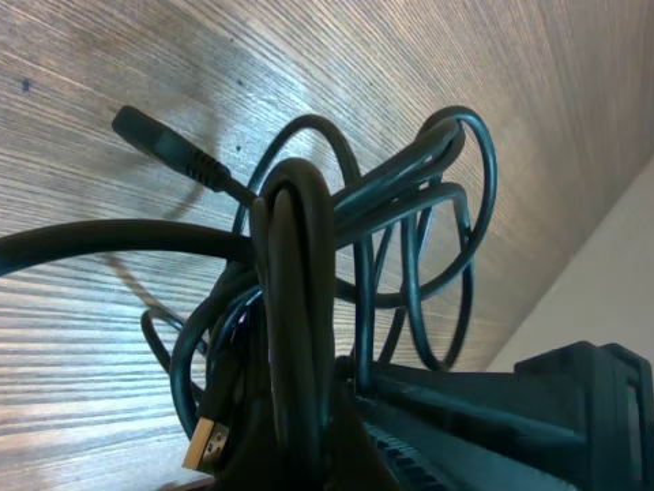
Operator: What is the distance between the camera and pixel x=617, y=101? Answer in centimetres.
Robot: 54.5 centimetres
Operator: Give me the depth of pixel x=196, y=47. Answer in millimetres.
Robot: 189 millimetres
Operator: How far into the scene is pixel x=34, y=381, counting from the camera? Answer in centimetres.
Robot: 22.9 centimetres
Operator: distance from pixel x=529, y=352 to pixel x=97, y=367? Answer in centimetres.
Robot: 82.5 centimetres
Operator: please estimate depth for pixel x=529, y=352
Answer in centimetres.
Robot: 87.1 centimetres
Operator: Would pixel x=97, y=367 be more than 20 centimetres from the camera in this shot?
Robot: yes
